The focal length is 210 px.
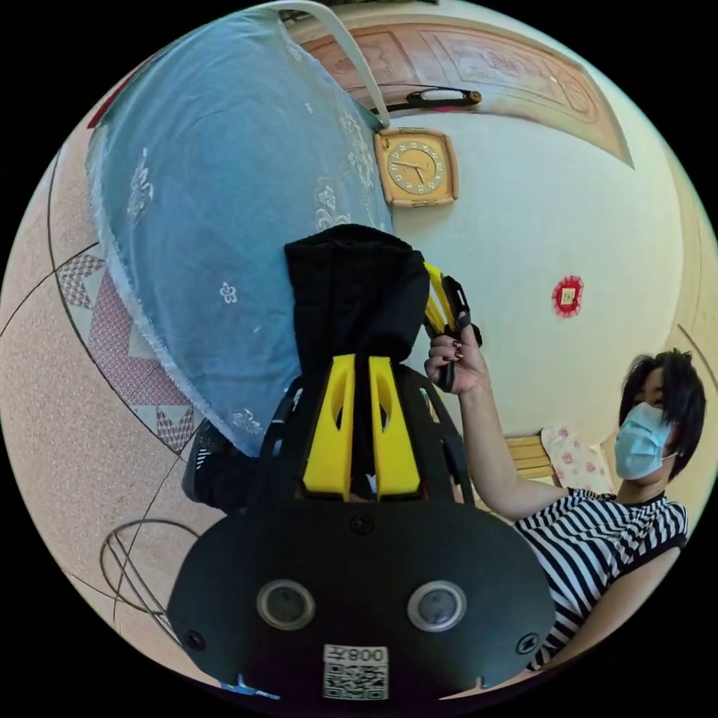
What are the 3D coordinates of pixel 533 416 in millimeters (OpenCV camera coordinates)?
(1916, 554, 1843)

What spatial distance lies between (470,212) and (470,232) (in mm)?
131

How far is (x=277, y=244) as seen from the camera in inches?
8.25

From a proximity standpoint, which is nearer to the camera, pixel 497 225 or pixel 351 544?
pixel 351 544

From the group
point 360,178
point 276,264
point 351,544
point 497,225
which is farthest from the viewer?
point 497,225

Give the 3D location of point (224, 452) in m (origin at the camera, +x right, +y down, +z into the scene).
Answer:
(-0.529, 0.332, 0.669)

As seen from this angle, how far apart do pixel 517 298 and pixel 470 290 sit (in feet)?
1.205

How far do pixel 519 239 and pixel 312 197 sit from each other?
1.412m

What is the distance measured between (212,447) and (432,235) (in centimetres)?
161.1

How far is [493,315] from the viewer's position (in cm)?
136.8

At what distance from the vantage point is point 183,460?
23.07 inches

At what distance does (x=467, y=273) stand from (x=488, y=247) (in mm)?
228

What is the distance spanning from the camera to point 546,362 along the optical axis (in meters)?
1.437

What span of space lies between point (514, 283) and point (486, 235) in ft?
1.284

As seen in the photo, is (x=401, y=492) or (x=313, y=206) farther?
(x=313, y=206)

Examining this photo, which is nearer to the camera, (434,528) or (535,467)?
(434,528)

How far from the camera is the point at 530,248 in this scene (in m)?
0.980

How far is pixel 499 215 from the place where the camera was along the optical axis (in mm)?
931

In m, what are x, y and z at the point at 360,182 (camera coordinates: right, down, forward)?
(-0.002, -0.602, 0.534)

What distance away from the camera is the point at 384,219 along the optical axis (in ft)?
2.861

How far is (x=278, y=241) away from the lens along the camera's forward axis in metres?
0.210

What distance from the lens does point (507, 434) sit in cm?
211.2

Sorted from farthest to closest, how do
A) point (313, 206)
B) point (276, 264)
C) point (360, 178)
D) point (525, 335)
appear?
point (525, 335), point (360, 178), point (313, 206), point (276, 264)
